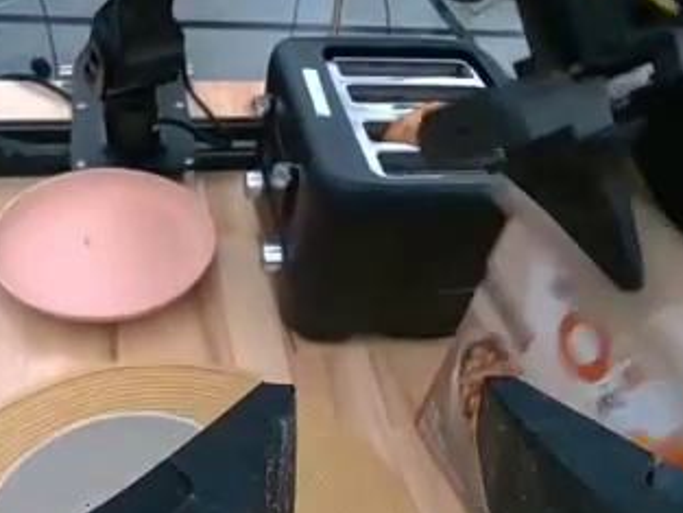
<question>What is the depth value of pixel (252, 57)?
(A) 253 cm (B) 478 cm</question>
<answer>A</answer>
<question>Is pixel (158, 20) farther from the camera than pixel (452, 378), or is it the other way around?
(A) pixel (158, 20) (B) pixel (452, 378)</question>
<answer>A</answer>
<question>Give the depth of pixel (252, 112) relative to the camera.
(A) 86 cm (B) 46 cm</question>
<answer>A</answer>
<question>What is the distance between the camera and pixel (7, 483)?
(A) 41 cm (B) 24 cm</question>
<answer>A</answer>
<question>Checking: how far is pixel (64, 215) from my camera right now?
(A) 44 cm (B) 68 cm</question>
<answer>B</answer>
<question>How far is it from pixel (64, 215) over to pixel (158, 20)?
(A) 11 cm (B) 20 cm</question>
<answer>B</answer>
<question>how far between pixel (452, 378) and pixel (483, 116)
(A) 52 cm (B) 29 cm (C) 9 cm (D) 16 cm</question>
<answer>B</answer>
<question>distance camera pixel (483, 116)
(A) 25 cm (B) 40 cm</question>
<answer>A</answer>
